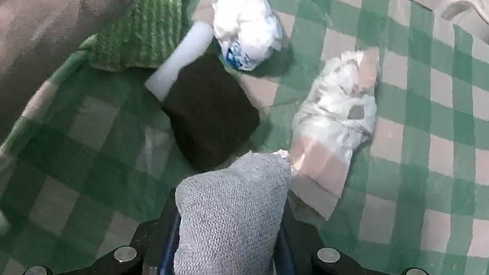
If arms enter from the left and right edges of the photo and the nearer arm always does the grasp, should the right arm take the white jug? yes
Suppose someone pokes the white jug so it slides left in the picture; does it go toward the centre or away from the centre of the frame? toward the centre
